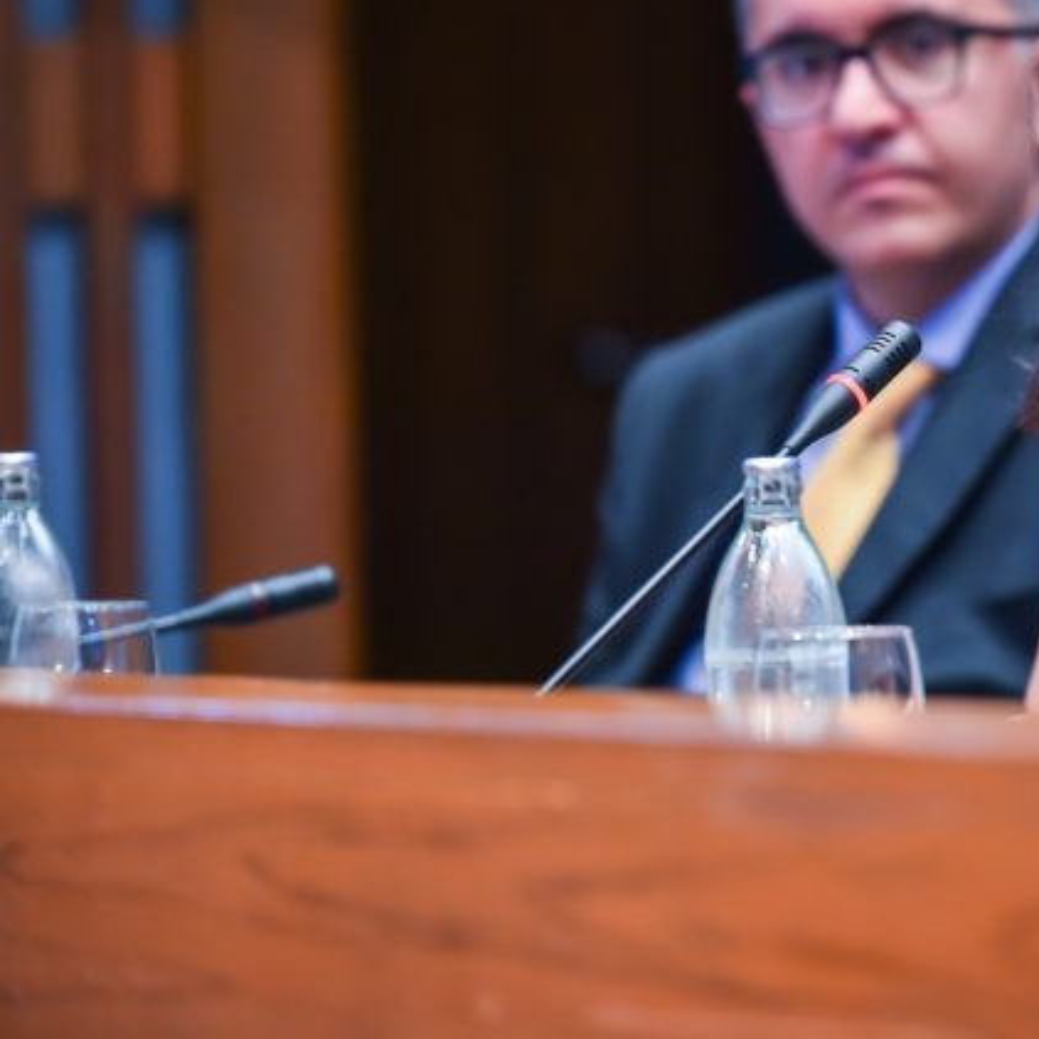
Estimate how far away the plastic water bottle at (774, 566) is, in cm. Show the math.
Edges: (774, 457), (774, 696)
Actual span ≈ 8.8 cm
Apparent span = 696 - 457 = 239 px
Focal length ≈ 9930 px
Depth = focal length · actual span / apparent span = 9930 · 8.8 / 239 = 365.6 cm
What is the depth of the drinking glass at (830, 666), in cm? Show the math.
Edges: (756, 666), (922, 666)
Actual span ≈ 6.0 cm
Apparent span = 922 - 756 = 166 px
Depth = focal length · actual span / apparent span = 9930 · 6.0 / 166 = 358.9 cm
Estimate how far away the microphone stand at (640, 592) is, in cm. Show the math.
Edges: (541, 695), (743, 494)
Actual span ≈ 10.6 cm
Apparent span = √((743 - 541)² + (695 - 494)²) = 285 px
Depth = focal length · actual span / apparent span = 9930 · 10.6 / 285 = 369.3 cm
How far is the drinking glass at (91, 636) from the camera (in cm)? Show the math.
Edges: (7, 636), (155, 636)
Actual span ≈ 5.6 cm
Apparent span = 155 - 7 = 148 px
Depth = focal length · actual span / apparent span = 9930 · 5.6 / 148 = 375.7 cm
